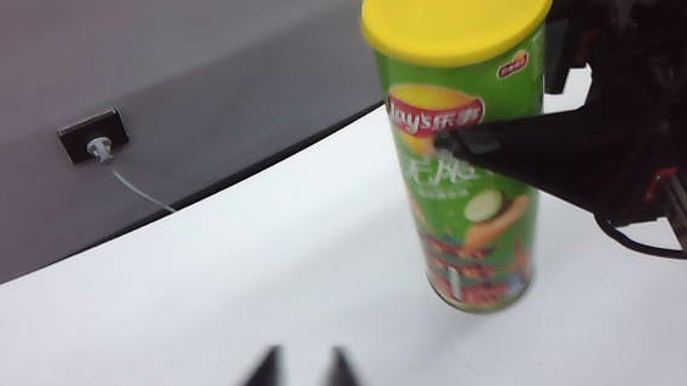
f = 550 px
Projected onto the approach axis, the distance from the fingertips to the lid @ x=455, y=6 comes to 16.5cm.
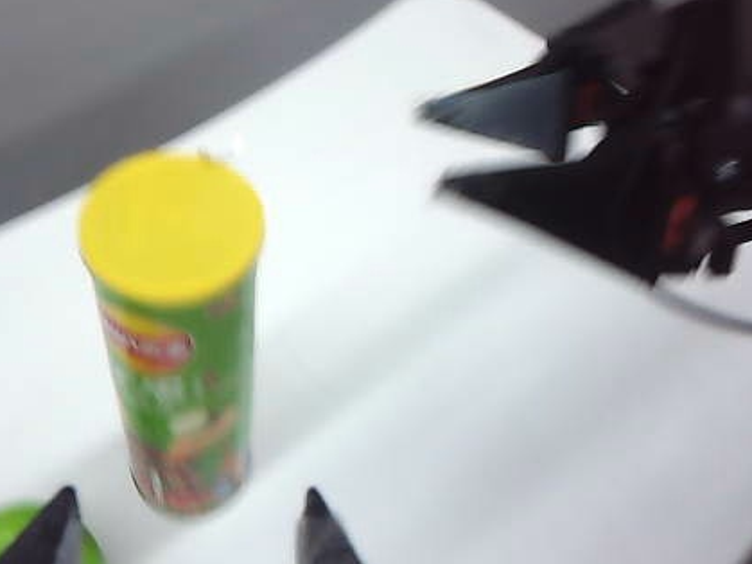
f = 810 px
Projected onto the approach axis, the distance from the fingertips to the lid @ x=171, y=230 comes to 20.1cm.
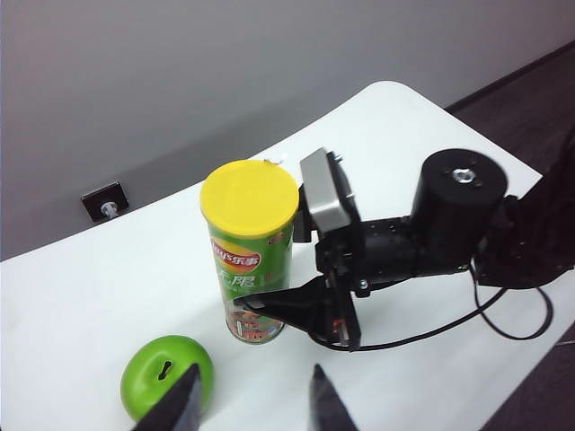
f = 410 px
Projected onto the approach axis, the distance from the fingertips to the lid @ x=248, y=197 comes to 20.1cm.
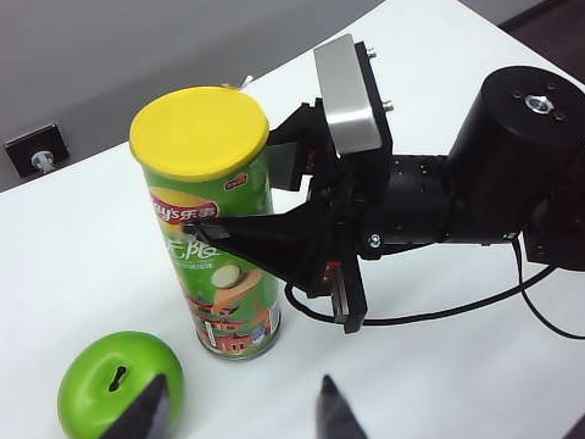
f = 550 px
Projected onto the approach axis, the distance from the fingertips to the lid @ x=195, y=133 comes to 19.5cm.
